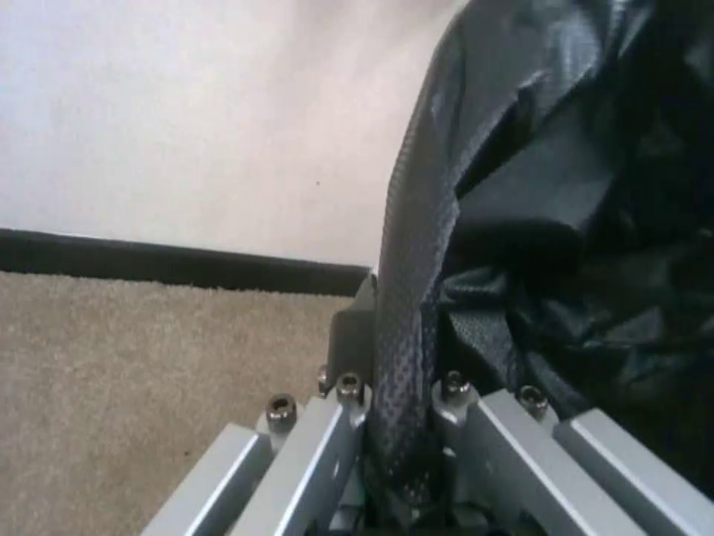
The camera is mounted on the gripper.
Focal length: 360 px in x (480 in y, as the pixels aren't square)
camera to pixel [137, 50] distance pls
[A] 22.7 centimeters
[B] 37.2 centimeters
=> [B]
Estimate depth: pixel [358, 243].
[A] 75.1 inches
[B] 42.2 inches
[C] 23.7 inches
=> [C]
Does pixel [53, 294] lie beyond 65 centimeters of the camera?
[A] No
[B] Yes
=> [A]
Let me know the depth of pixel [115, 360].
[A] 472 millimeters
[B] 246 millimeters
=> [A]
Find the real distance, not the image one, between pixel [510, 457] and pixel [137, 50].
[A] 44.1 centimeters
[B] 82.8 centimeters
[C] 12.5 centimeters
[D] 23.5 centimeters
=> [A]
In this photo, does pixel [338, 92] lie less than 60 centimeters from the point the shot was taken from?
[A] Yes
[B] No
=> [A]
